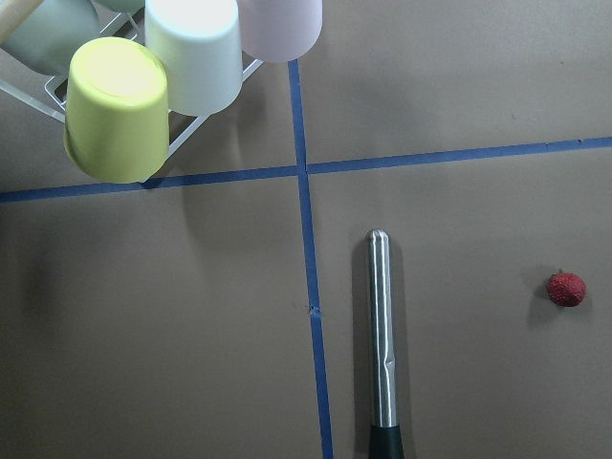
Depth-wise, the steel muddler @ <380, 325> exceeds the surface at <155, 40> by 10.9 cm.
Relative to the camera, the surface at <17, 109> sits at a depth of 43.2 cm.
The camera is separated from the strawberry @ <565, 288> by 38.4 cm.
